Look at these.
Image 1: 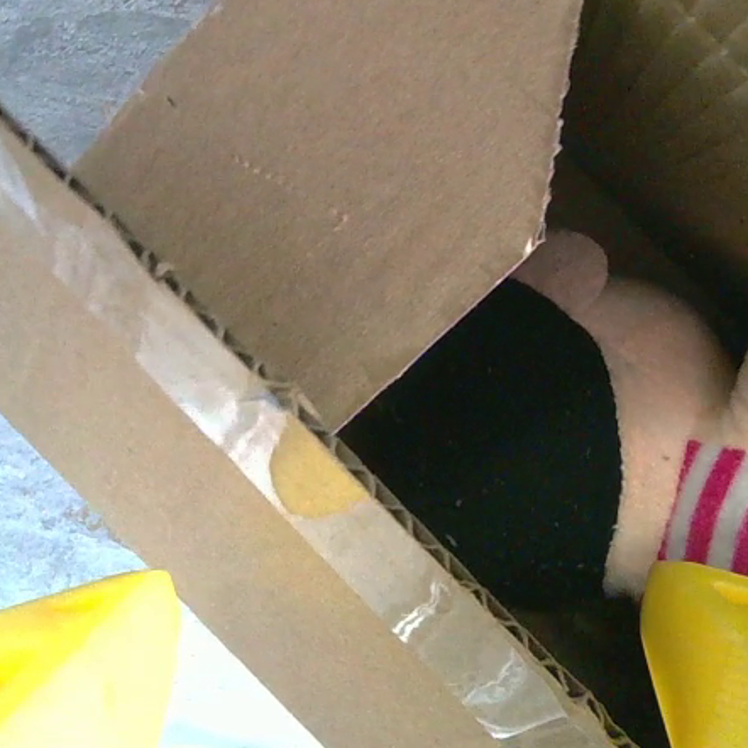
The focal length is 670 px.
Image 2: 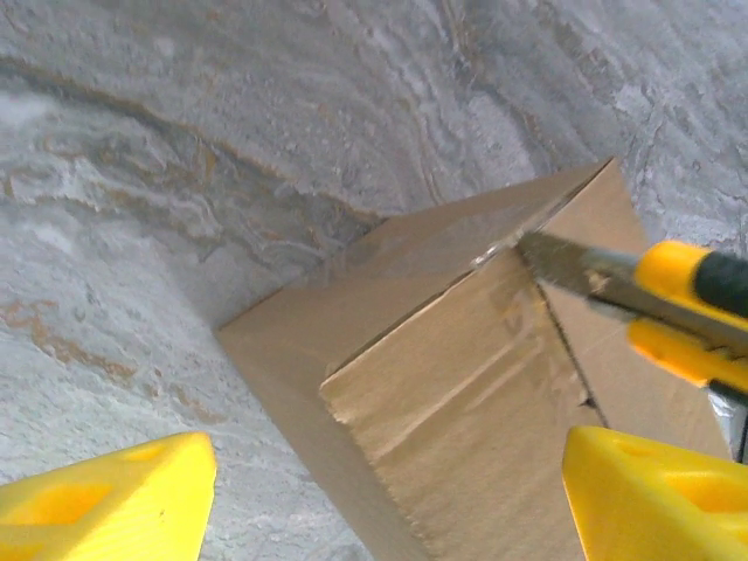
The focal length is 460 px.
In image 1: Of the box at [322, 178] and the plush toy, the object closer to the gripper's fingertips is the box.
